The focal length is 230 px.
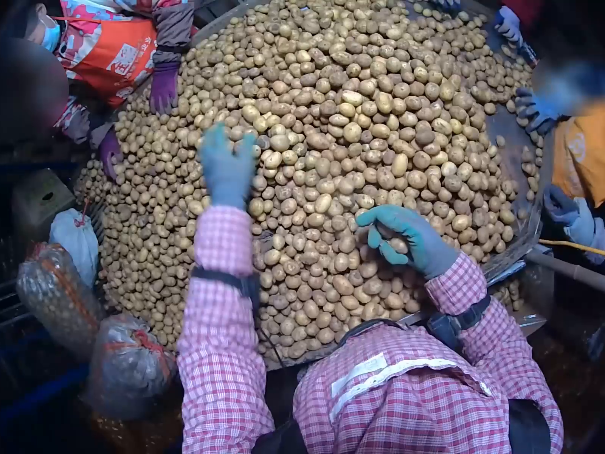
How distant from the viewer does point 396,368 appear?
0.554 feet

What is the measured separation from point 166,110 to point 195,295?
0.534 meters

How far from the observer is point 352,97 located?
398 mm

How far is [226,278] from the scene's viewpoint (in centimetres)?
31.3

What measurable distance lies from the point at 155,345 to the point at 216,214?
1.709 feet

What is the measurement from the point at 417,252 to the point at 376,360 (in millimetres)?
182

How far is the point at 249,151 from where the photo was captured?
38.3 cm

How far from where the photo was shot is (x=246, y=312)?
325 millimetres

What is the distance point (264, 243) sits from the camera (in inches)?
21.36

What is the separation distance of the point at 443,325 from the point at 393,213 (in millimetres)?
197

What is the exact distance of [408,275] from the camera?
43.8cm

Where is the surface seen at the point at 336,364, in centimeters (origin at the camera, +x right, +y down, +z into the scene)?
(4.5, 17.5, 25.8)

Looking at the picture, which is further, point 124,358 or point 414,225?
point 124,358

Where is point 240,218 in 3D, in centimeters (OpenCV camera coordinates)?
(-9.3, -1.4, 34.1)

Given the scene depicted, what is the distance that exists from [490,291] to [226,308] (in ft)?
2.350

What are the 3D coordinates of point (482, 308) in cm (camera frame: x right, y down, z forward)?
(28.7, 12.4, 27.0)

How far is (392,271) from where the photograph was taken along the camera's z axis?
0.440 meters

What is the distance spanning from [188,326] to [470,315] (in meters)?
0.418

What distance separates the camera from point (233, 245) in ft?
1.073
